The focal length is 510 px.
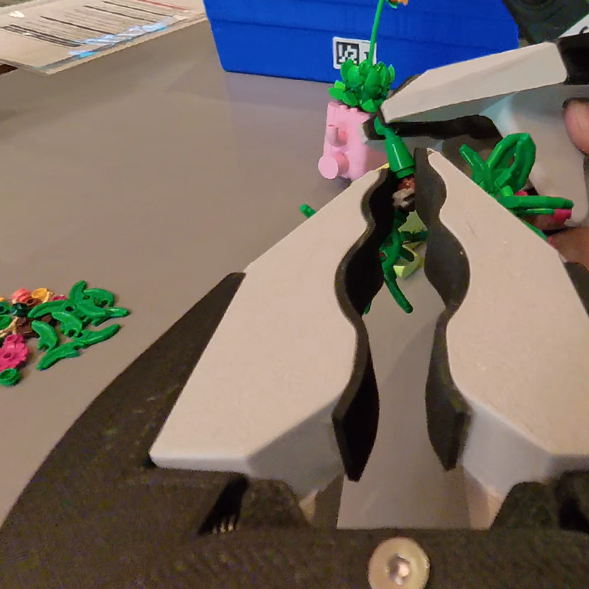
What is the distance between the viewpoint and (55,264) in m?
0.317

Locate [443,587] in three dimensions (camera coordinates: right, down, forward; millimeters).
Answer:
(15, 28, 52)

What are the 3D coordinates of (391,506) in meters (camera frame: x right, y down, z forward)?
(0.040, 0.078, 0.200)

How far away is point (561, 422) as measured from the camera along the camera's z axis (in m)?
0.065

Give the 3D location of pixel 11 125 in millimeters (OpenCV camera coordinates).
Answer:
(-210, -138, 440)

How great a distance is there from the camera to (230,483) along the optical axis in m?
0.069

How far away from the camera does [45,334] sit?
274 mm

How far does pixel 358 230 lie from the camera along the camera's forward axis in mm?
105

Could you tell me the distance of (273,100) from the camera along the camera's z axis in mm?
454

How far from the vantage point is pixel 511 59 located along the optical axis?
0.135 m

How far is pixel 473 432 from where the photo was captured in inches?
2.72

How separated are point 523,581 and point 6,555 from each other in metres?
0.055

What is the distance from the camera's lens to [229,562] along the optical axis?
0.058 metres
